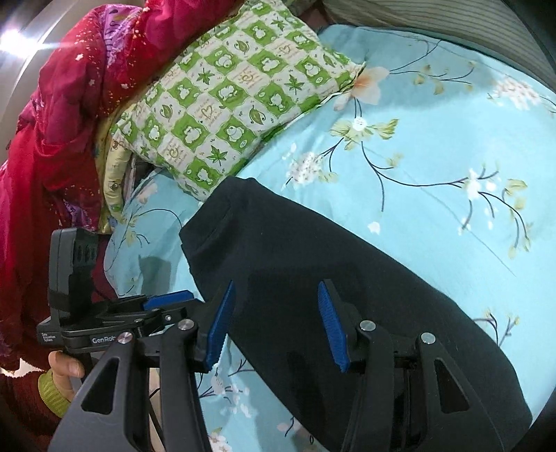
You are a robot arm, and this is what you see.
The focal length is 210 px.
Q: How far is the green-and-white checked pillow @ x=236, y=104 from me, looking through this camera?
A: about 0.237 m
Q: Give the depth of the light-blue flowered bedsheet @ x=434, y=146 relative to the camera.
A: about 0.155 m
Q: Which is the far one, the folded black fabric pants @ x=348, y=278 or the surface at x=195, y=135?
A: the surface at x=195, y=135
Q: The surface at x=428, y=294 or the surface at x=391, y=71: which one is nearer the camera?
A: the surface at x=428, y=294
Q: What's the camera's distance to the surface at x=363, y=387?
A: about 0.045 m
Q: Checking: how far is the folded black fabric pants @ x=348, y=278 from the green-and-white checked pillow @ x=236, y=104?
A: about 0.238 m
